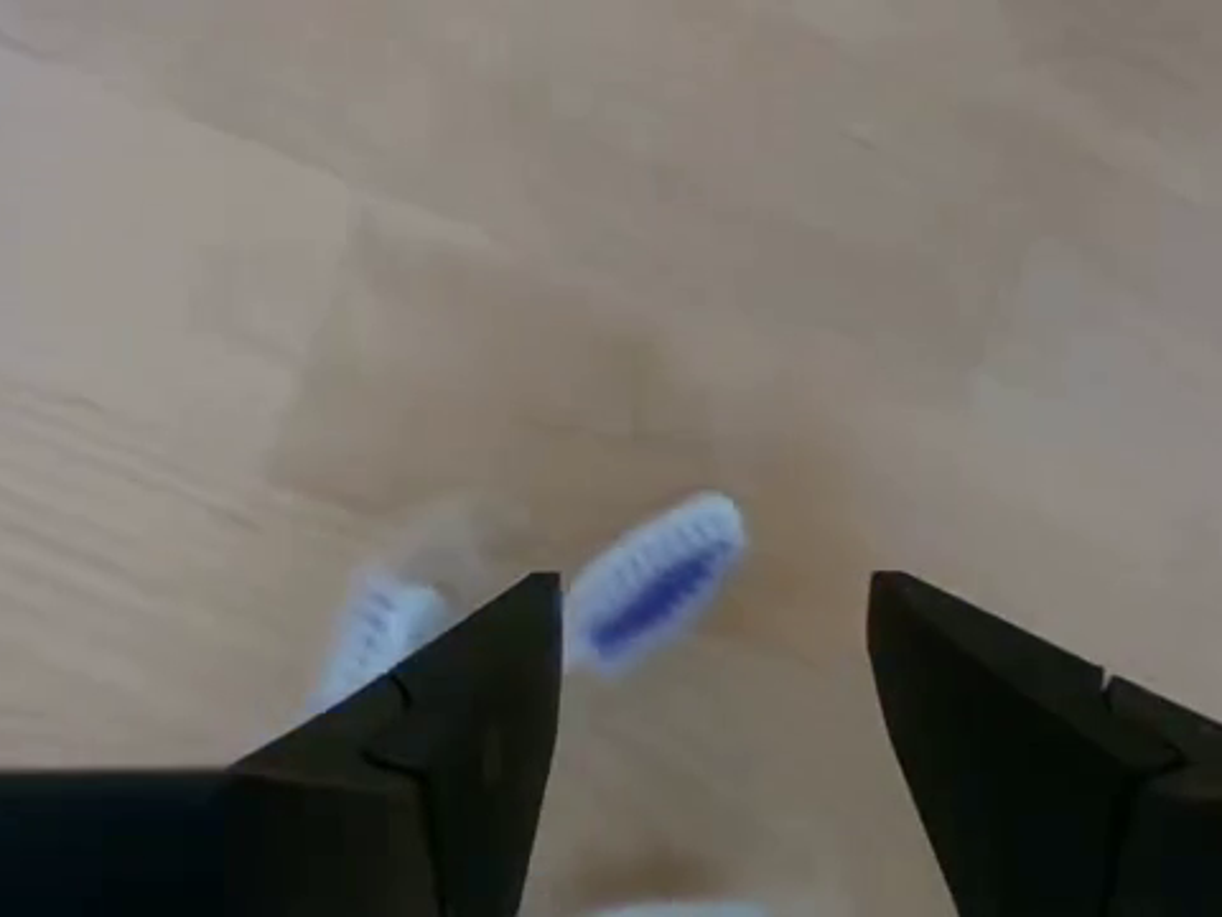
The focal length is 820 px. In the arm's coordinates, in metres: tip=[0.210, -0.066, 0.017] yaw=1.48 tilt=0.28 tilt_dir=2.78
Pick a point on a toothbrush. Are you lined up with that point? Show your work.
Toothbrush: at (655, 584)
Spot straight below the gripper: (691, 566)
Error right in the picture ≈ -0.006 m
Error up in the picture ≈ -0.004 m
Picture right, in the arm's axes = (cos(yaw), sin(yaw)) = (cos(1.48), sin(1.48)) = (0.091, 0.996)
Picture up, in the arm's axes = (-sin(yaw), cos(yaw)) = (-0.996, 0.091)
Move = error right * picture right + error up * picture up = -0.006 * (0.091, 0.996) + (-0.004) * (-0.996, 0.091) = (0.003, -0.006) m
New position = tip + move = (0.210, -0.066) + (0.003, -0.006) = (0.213, -0.072) m
Length of the move = sqrt(0.003^2 + (-0.006)^2) = 0.007 m
Lined up (within 0.02 m)? 0.007 < 0.02, so yes
